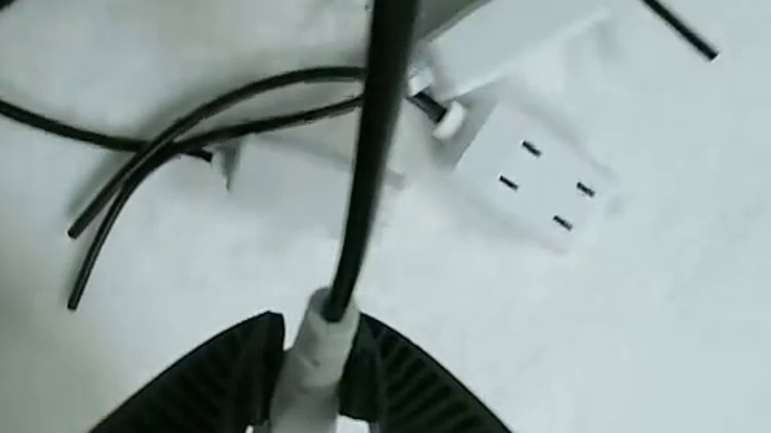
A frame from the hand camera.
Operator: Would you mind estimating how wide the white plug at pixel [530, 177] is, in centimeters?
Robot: To fit around the white plug at pixel [530, 177], the fingers should spread 3.0 centimeters.
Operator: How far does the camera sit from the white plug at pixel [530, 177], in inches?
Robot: Measured from the camera, the white plug at pixel [530, 177] is 8.4 inches away.
